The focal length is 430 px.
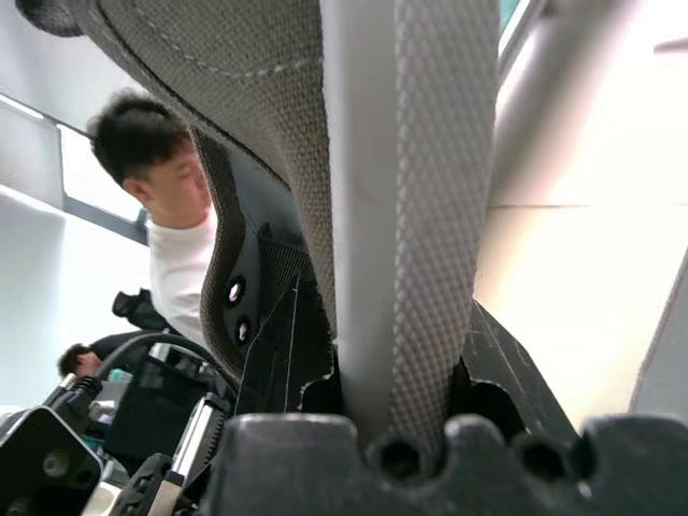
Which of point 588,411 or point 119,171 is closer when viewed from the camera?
point 588,411

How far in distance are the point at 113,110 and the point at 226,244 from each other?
882 millimetres

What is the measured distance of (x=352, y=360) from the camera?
0.216ft

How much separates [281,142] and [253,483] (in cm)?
4.9

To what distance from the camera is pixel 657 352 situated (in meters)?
0.231

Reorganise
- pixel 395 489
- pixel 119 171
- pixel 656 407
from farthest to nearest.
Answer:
pixel 119 171
pixel 656 407
pixel 395 489

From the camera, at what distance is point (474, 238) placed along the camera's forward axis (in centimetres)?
6.9

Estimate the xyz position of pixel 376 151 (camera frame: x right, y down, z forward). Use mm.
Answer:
(5, -15, 60)

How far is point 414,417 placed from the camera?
0.211 ft

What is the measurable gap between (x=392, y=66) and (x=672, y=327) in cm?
25.6

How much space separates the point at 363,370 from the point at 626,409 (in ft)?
0.772

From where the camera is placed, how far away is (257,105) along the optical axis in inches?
2.67

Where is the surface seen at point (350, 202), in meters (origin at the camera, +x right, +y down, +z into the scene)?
(0.002, -0.008, 0.064)

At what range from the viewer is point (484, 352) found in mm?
70

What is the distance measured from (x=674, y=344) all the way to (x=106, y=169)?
94.0 cm

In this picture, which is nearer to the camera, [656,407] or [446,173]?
[446,173]

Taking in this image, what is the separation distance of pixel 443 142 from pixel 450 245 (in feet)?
0.053

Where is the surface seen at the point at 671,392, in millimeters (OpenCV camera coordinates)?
(171, 70, 216)

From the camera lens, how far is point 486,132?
0.209 feet

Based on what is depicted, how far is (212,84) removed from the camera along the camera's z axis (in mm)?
71

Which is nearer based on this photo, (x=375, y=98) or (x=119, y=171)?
(x=375, y=98)

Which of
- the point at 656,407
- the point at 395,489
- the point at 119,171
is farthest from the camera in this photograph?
the point at 119,171

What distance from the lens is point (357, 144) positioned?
6.0 cm
